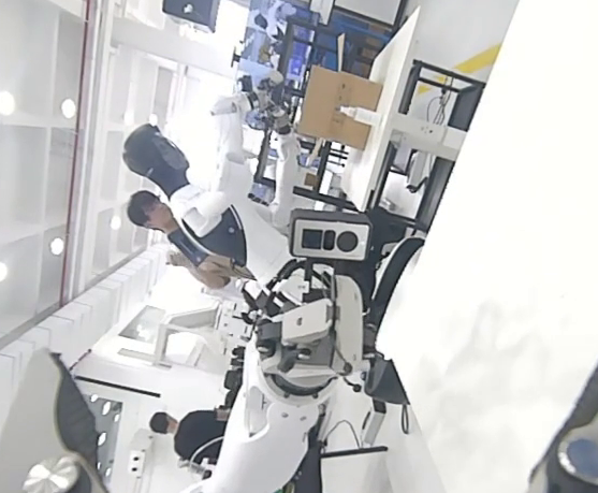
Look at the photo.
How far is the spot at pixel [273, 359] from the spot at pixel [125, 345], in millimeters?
Roughly 5699 mm.
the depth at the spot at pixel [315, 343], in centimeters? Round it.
Roughly 32 cm.
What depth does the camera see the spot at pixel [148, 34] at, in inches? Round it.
Roughly 219 in.
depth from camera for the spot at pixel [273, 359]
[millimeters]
Roughly 346 mm.
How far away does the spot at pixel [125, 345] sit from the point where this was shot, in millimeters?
Roughly 5592 mm.
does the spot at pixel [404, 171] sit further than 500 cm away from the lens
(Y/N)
N.
